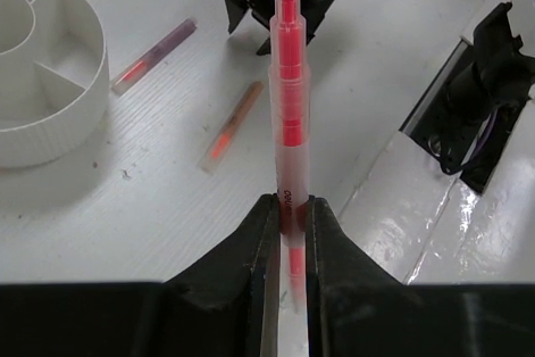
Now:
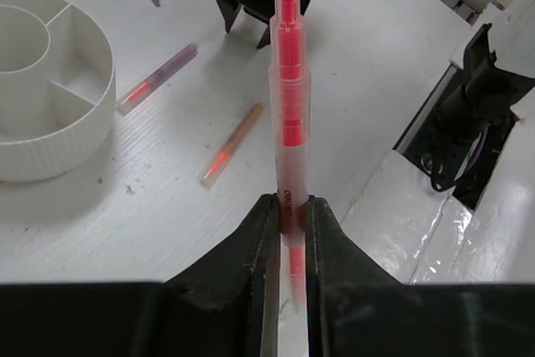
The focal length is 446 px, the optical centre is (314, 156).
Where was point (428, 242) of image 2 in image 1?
[434, 227]
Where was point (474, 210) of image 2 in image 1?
[481, 194]
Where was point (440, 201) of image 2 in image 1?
[447, 185]
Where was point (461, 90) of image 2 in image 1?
[473, 69]
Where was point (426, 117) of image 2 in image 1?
[434, 97]
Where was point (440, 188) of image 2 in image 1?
[448, 171]
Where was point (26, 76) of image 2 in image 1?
[11, 59]
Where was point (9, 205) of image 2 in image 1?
[1, 191]
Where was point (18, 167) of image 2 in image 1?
[8, 154]
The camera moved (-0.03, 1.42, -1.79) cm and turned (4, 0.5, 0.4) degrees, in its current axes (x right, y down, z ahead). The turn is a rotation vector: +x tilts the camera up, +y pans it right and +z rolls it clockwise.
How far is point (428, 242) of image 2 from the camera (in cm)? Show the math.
Same point in image 1: (434, 227)
Lens distortion: small
Corrected for the turn = (434, 227) rotated by (-4, -0.5, -0.4) degrees = (432, 258)
Disparity in y = 258 - 242 = 16 px
Pixels from centre = 258 - 156 = 102 px
Depth = (focal length * move down - pixels from centre * move ahead) / disparity = (446 * 1.42 - 102 * (-1.79)) / 16 = (633.32 - (-182.58)) / 16 = 815.9 / 16 = 51.0 cm
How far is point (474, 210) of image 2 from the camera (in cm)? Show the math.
Same point in image 1: (481, 194)
Lens distortion: small
Corrected for the turn = (481, 194) rotated by (-4, -0.5, -0.4) degrees = (478, 224)
Disparity in y = 224 - 210 = 14 px
Pixels from centre = 224 - 156 = 68 px
Depth = (focal length * move down - pixels from centre * move ahead) / disparity = (446 * 1.42 - 68 * (-1.79)) / 14 = (633.32 - (-121.72)) / 14 = 755.04 / 14 = 53.9 cm
